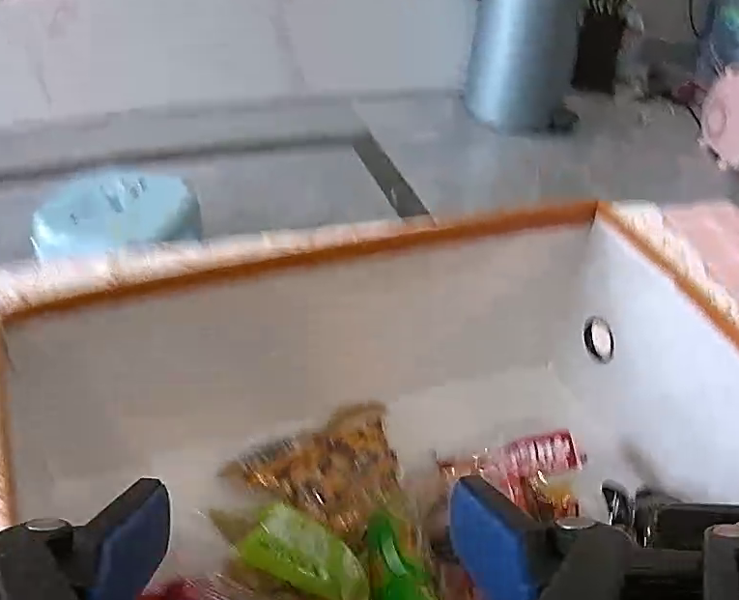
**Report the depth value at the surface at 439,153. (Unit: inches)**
58.4 in.

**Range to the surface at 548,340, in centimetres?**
39.4 cm.

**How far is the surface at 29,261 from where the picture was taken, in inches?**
43.3 in.

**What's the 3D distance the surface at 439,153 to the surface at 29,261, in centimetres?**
83.8 cm.

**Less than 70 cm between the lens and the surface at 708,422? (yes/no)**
Yes.

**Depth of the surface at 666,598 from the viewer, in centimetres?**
8.9 cm.

